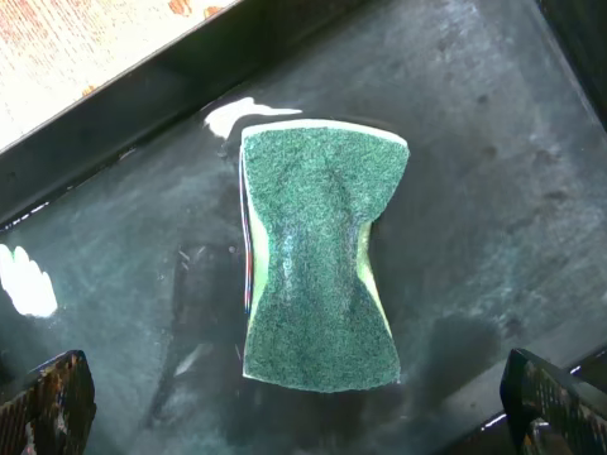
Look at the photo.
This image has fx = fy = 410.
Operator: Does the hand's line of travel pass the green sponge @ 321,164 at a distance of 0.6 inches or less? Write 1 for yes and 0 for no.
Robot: 0
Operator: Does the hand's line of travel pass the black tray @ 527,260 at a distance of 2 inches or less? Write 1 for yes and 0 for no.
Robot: 0
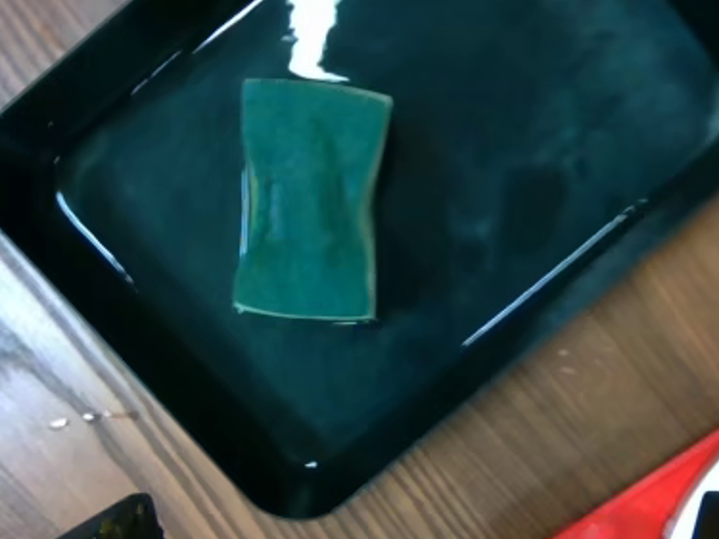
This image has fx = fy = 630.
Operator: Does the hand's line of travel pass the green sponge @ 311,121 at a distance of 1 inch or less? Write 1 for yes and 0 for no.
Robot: 0
